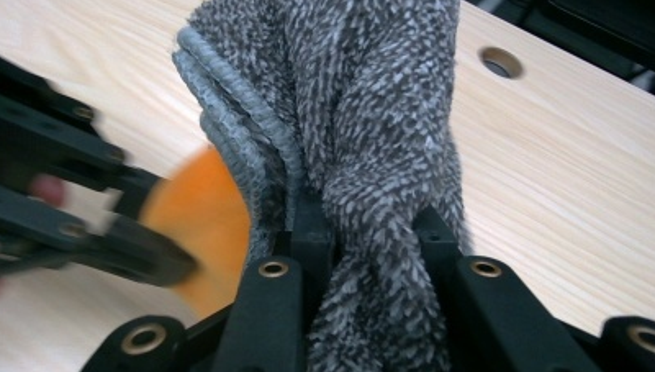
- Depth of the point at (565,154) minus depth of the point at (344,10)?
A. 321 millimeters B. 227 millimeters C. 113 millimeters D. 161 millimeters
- B. 227 millimeters
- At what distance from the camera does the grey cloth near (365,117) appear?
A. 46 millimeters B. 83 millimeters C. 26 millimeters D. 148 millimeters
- B. 83 millimeters
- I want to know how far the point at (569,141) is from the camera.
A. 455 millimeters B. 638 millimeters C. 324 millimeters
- C. 324 millimeters
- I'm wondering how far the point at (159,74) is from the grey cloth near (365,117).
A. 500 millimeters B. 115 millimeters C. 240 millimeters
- C. 240 millimeters
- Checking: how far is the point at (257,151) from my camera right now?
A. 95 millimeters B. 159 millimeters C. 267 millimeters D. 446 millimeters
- A. 95 millimeters
